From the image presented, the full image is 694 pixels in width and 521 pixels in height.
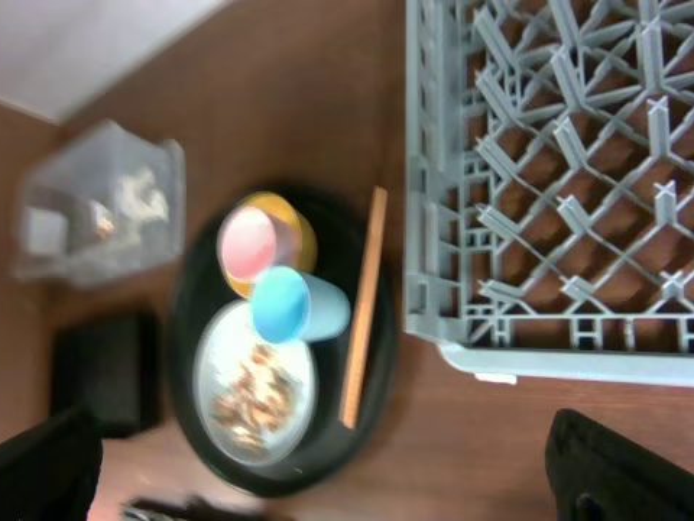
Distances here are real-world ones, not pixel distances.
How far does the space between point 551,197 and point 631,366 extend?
14.1cm

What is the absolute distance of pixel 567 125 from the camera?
32.1 cm

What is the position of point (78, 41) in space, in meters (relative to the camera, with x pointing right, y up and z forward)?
(-0.468, 0.382, 0.784)

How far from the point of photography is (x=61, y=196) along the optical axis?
864 mm

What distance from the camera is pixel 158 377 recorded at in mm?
659

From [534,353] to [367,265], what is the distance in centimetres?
17.5

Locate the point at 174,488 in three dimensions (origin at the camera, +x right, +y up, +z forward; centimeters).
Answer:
(-22.9, -30.2, 60.8)

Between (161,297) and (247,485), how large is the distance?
0.303m

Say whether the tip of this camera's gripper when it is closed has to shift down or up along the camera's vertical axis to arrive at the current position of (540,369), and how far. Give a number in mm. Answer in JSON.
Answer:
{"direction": "down", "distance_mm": 48}

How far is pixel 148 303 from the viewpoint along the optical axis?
70.0 centimetres

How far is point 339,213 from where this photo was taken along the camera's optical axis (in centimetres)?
51.6

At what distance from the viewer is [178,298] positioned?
0.646 metres

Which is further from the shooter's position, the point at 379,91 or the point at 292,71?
the point at 292,71

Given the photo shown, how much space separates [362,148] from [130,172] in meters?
0.395

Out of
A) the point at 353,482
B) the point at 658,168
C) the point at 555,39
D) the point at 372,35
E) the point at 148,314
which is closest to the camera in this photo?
the point at 658,168

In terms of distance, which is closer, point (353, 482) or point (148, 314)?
point (353, 482)

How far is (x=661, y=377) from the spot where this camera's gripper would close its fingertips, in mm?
317

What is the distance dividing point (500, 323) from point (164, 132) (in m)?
0.607

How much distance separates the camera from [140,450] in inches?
25.81

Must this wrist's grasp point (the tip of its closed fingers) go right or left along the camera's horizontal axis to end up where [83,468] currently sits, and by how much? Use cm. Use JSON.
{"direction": "left", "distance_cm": 4.5}

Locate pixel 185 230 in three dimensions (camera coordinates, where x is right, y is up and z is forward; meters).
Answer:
(-0.237, 0.043, 0.675)

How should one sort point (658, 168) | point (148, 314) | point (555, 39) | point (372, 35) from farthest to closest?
point (148, 314) → point (372, 35) → point (555, 39) → point (658, 168)

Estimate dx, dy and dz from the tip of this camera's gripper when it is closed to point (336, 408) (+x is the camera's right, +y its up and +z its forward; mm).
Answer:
(-6, -119, 391)

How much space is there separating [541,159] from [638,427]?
0.217 m

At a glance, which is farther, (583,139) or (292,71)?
(292,71)

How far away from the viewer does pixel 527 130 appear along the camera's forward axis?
405mm

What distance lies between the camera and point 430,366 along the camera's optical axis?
1.444 ft
